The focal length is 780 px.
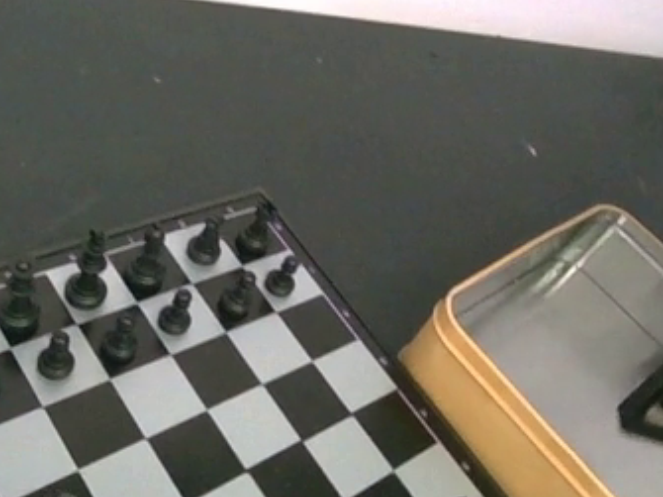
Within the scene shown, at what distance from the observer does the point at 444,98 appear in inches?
24.07

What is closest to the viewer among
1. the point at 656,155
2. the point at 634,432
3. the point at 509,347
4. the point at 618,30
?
the point at 634,432

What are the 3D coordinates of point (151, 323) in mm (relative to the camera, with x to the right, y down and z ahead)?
(-84, 35, 355)

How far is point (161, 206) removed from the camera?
1.395 ft

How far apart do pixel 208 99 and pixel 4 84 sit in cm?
12.6

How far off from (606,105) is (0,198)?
1.720ft

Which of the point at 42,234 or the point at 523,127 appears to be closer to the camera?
the point at 42,234

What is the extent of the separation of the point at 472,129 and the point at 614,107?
0.595ft

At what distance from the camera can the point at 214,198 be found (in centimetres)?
44.5

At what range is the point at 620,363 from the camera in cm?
48.0

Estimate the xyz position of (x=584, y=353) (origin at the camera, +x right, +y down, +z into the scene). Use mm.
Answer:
(150, 63, 474)

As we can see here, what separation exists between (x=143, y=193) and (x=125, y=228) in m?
0.04

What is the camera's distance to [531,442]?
35.8cm

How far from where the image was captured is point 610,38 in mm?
804

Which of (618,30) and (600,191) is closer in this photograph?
(600,191)

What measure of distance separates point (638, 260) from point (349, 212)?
180 mm

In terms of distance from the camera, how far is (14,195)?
393mm

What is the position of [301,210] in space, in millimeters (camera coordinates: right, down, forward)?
(-19, -22, 466)

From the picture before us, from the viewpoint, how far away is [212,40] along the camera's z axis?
55.0 cm

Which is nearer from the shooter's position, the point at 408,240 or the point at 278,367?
the point at 278,367

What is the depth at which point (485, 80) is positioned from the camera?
654mm

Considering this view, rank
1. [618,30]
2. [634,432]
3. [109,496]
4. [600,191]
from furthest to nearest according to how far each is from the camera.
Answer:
[618,30], [600,191], [634,432], [109,496]

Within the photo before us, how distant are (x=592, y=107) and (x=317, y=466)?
18.50 inches
